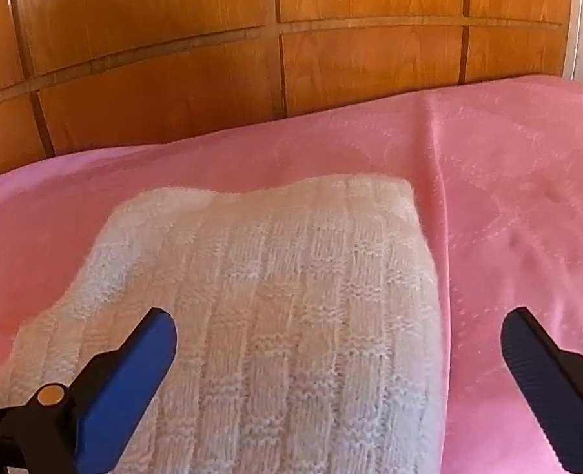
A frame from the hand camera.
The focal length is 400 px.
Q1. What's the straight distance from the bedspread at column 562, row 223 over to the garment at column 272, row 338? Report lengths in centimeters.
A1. 34.9 cm

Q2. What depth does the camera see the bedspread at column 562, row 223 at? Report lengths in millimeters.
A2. 347 mm

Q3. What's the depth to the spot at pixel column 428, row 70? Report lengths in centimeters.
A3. 68.5 cm

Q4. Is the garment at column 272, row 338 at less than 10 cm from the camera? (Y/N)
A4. N

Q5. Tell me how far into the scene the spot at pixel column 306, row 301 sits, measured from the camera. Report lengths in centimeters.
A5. 16.8 cm

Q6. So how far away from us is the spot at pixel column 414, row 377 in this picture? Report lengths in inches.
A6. 5.4 in

